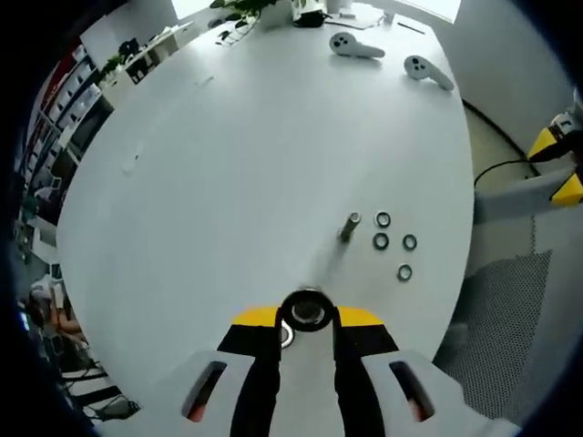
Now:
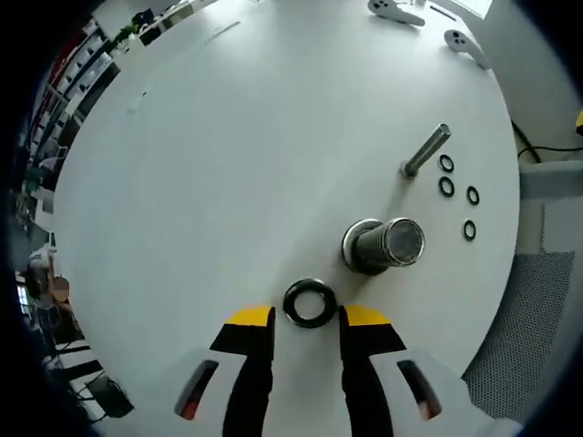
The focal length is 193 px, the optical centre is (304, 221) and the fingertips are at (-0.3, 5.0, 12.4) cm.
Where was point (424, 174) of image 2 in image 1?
[359, 235]
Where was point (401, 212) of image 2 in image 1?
[338, 272]
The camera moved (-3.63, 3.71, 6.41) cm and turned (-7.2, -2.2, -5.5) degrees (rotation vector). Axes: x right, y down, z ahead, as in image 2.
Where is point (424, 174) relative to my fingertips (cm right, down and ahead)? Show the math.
In image 1: (359, 235)
Lens distortion: too large to triangulate
Depth by eye ≈ 14.3 cm
Right of the camera ≈ 10.5 cm
Down from the camera ≈ -4.2 cm
Offset = (right, down, depth) - fingertips = (10.5, -4.2, 14.3) - (-0.3, 5.0, 12.4) = (10.8, -9.2, 1.9) cm
Would the fingertips close on that exact spot? no
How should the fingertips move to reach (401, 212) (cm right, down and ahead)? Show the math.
In image 1: (338, 272)
Lens distortion: too large to triangulate
Depth by eye ≈ 13.9 cm
Right of the camera ≈ 7.6 cm
Down from the camera ≈ -0.7 cm
Offset = (right, down, depth) - fingertips = (7.6, -0.7, 13.9) - (-0.3, 5.0, 12.4) = (7.9, -5.7, 1.5) cm
Would the fingertips close on that exact spot? no
